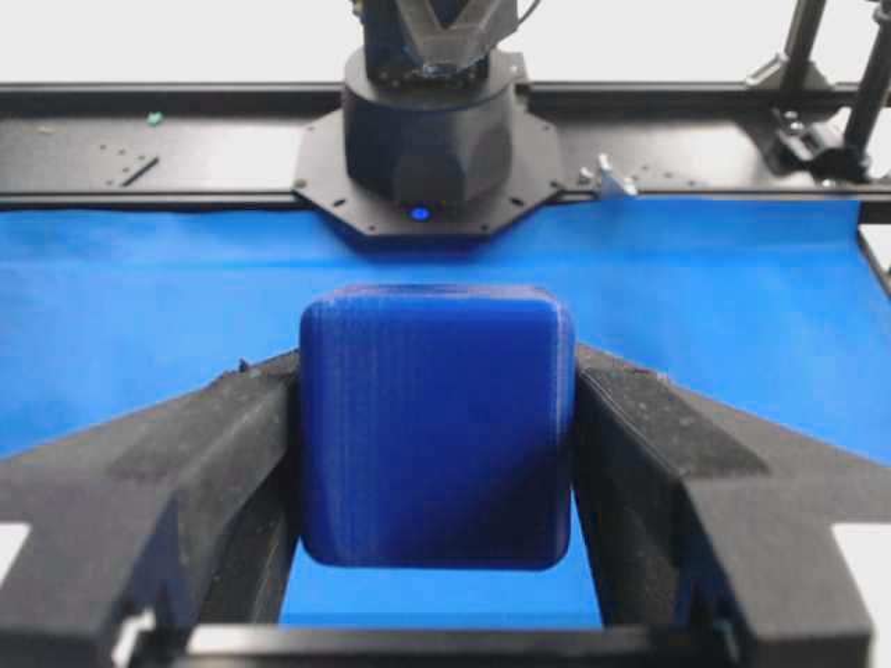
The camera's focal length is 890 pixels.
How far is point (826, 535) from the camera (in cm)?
8.7
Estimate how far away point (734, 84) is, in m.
0.770
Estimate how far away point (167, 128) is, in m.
0.745
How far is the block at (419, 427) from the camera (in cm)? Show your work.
Real size ≈ 4.2 cm
Edge pixels: (300, 425), (570, 430)
Size in the image = sqrt((570 - 300)^2 + (430 - 425)^2) = 270 px
Depth = focal length * real size / size in the image = 890 * 4.2 / 270 = 13.8 cm
